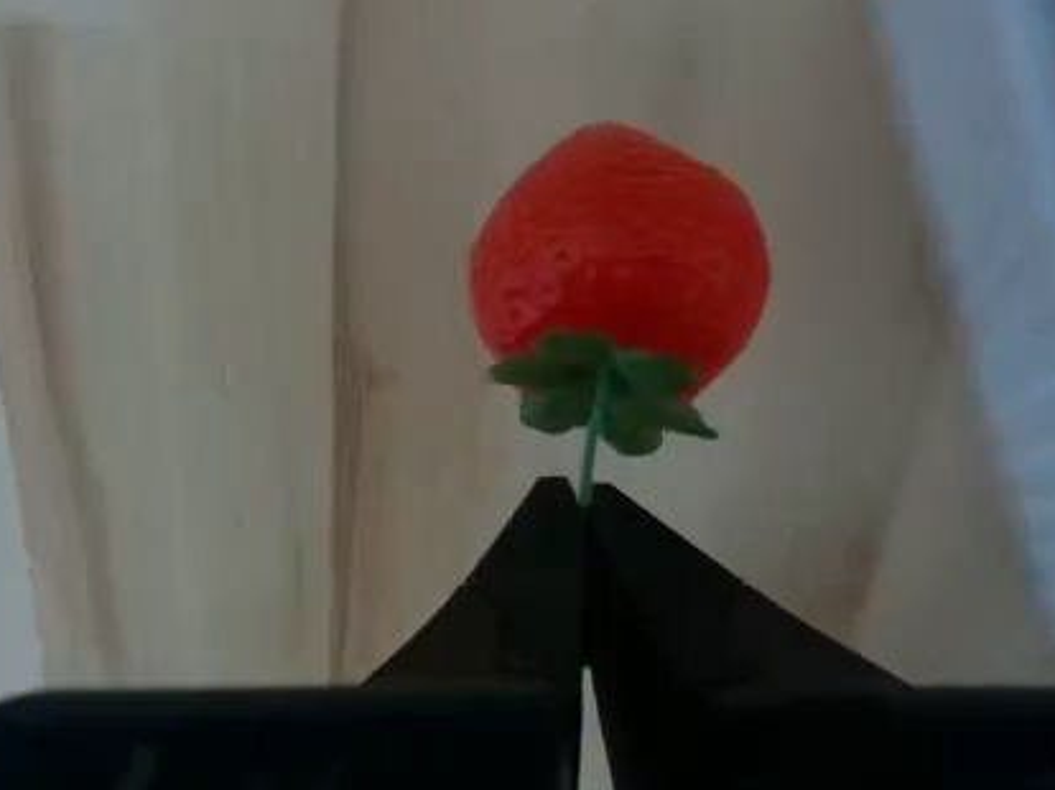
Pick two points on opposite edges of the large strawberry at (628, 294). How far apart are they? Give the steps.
Real size ≈ 4.0 cm
Edges: (503, 381), (751, 210)
Size in the image = √((751 − 503)² + (381 − 210)²) = 301 px
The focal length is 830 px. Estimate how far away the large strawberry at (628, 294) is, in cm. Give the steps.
Depth = focal length × real size / size in the image = 830 × 4.0 / 301 = 11.0 cm
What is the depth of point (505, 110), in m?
0.180
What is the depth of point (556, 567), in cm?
7.9
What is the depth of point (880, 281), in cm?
18.2
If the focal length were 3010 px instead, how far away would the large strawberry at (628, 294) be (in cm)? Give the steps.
Depth = focal length × real size / size in the image = 3010 × 4.0 / 301 = 40.0 cm
